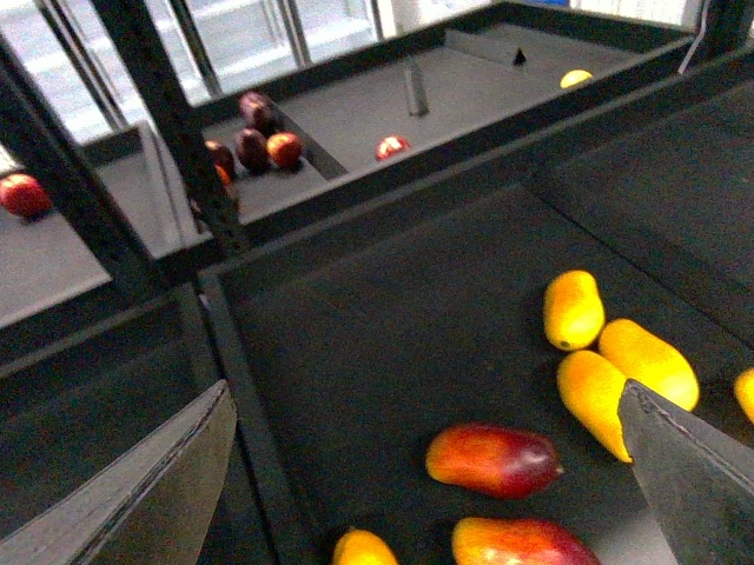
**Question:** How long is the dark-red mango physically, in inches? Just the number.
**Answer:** 4.8

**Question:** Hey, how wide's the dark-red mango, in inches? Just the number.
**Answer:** 2.4

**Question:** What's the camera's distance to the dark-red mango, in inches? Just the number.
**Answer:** 16.5

